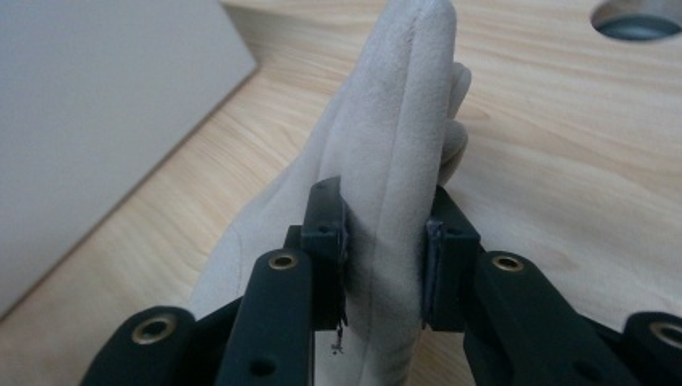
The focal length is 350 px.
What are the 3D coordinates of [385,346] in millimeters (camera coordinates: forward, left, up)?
(87, -11, -38)

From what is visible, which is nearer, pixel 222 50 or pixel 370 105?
pixel 370 105

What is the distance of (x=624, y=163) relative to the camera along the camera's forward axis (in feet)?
0.529

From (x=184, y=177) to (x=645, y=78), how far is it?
288 mm

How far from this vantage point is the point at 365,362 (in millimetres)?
89

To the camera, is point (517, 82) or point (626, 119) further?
point (517, 82)

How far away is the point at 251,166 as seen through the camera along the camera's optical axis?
0.785 ft

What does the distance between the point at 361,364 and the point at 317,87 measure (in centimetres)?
21.4

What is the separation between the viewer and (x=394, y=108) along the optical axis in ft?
0.278

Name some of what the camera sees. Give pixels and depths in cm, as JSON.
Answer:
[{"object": "box wall", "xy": [97, 121], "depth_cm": 22.8}, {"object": "glove", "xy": [402, 145], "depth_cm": 8.4}]

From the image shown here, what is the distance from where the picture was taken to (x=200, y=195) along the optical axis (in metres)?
0.240

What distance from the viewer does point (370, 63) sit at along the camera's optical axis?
88 mm

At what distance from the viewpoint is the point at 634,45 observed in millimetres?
195

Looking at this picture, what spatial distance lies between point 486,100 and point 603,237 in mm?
99

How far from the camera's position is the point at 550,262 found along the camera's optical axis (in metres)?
0.148

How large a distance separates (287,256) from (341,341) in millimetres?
32

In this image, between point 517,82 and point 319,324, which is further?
point 517,82

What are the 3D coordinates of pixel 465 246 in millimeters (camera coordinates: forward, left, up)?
(75, -27, -12)
